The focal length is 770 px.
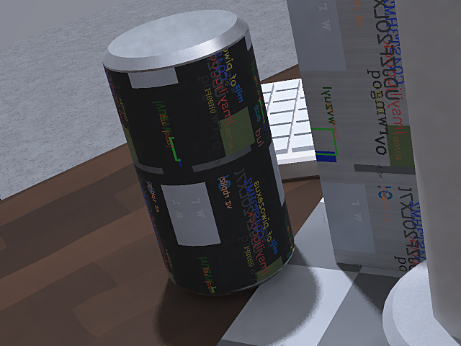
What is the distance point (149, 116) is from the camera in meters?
0.32

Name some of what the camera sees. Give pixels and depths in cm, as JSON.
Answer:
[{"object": "can", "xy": [202, 149], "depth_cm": 32.8}]

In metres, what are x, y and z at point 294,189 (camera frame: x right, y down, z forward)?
(0.037, 0.009, 0.448)

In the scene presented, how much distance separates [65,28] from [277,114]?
14.520 feet

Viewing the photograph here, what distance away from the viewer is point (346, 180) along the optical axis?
0.34m

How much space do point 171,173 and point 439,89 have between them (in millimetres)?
148

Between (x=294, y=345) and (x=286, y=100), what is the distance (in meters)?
0.23

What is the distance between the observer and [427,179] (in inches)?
9.30

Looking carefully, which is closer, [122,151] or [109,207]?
[109,207]

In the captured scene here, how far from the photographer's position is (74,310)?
0.39m

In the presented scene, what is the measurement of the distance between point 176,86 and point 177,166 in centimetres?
3.7

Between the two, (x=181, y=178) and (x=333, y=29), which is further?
(x=181, y=178)

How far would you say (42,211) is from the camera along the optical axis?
49.4cm

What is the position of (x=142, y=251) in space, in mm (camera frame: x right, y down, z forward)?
(-48, 43, 423)

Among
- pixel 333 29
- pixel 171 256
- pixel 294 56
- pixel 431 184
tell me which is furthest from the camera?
pixel 294 56

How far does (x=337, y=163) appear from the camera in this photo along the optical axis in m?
0.34

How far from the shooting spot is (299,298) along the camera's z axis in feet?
1.16

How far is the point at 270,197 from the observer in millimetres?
355
